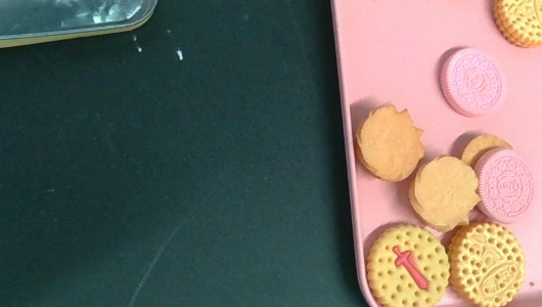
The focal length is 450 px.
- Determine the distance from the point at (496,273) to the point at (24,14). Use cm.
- 28.1cm.
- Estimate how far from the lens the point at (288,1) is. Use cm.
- 26.0cm.
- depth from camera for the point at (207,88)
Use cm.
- 24.2cm.
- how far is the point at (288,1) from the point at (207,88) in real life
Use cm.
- 7.2cm.
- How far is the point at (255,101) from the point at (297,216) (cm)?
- 6.6cm.
